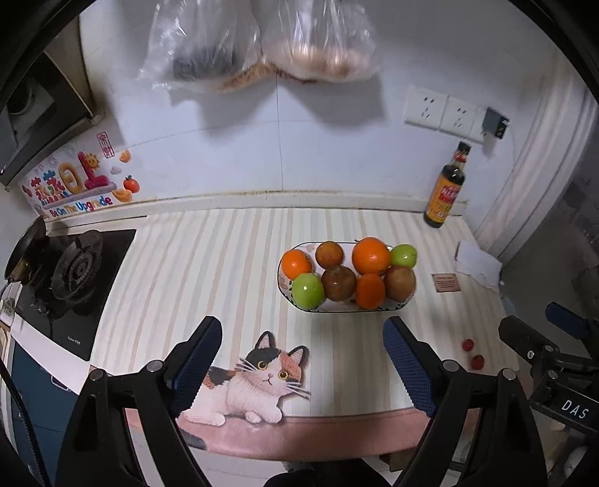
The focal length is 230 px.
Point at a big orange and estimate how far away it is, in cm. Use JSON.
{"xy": [371, 257], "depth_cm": 39.5}
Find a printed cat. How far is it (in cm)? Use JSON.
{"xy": [258, 386], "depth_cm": 32.6}
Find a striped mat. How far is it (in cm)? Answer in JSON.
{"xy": [210, 270], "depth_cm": 46.2}
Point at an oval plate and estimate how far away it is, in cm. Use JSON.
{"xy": [296, 304], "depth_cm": 37.9}
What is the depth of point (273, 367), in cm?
34.7
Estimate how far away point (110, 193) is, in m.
0.512
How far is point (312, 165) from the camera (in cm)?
49.2
